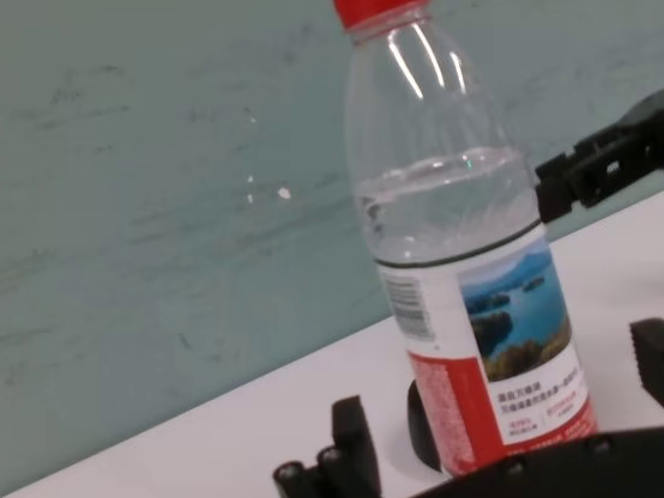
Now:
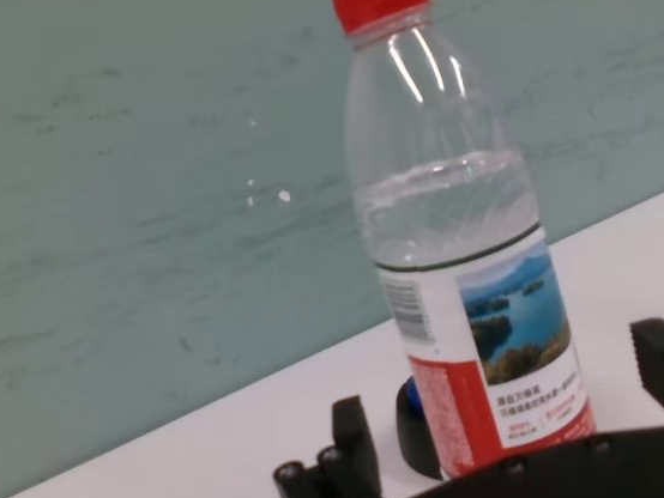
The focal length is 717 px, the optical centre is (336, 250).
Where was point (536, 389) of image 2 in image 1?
[537, 386]
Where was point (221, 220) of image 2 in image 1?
[221, 217]
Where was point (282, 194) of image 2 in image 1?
[281, 191]
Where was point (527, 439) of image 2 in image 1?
[528, 436]
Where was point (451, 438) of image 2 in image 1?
[451, 435]
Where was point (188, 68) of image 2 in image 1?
[188, 65]
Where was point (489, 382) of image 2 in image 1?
[490, 379]
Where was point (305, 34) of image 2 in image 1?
[305, 30]
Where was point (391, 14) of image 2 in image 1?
[390, 10]
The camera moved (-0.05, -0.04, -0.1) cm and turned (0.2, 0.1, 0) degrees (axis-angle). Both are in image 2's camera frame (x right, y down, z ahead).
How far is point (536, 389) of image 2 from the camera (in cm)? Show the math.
In image 1: (537, 386)
Lens distortion: small
Without the rotation = (537, 386) rotated by (-0.2, -0.1, 0) degrees = (536, 389)
Disparity in x = 536 - 536 = 0 px, too small to triangulate
Depth by eye ≈ 25.0 cm
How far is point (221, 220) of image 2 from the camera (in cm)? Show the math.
In image 1: (221, 217)
Lens distortion: small
Without the rotation = (221, 217) rotated by (-0.2, -0.1, 0) degrees = (220, 219)
Disparity in x = 220 - 221 = -1 px, too small to triangulate
Depth by eye ≈ 52.1 cm
